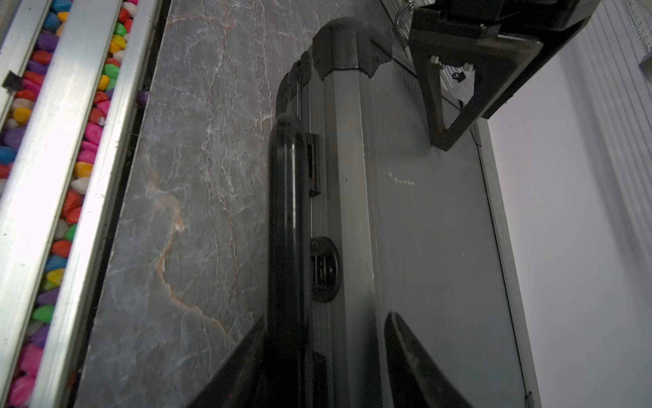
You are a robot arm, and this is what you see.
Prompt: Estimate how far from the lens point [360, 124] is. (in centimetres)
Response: 10.8 cm

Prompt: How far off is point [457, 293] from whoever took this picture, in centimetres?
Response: 14.3 cm

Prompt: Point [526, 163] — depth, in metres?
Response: 0.560 m

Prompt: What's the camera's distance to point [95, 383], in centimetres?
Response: 12.3 cm

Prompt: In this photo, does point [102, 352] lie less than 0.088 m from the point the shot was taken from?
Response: no

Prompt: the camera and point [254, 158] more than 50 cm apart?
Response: no

